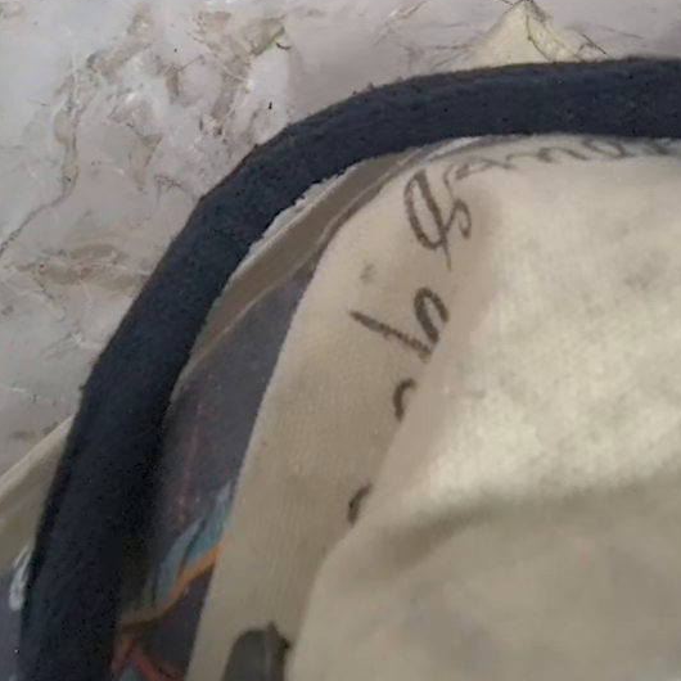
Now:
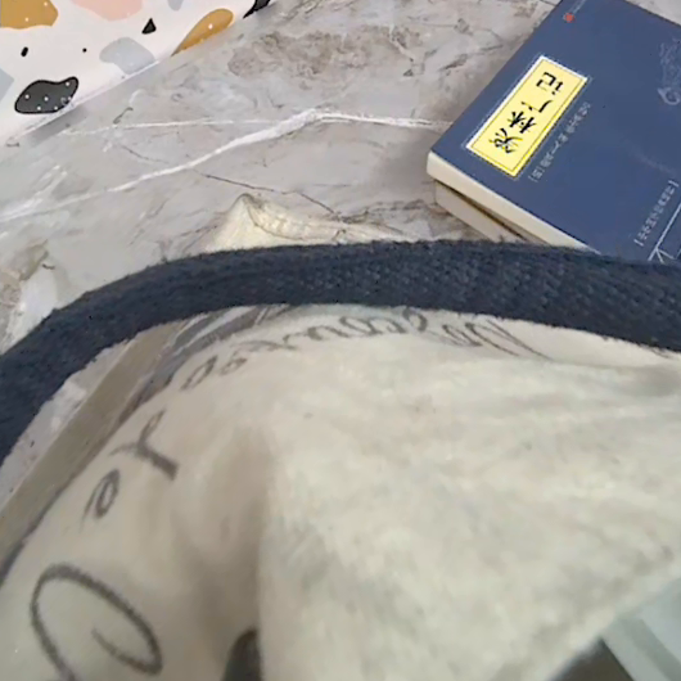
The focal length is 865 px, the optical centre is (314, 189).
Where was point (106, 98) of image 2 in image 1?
out of view
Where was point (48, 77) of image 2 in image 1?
out of view
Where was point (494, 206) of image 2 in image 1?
out of view
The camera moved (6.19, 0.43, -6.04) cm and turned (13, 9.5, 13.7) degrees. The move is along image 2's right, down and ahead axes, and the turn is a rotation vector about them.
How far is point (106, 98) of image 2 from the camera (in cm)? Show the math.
In image 1: out of view, so can't triangulate
Depth by eye ≈ 62.0 cm
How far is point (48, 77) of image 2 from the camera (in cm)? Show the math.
In image 1: out of view, so can't triangulate
Depth by eye ≈ 62.4 cm
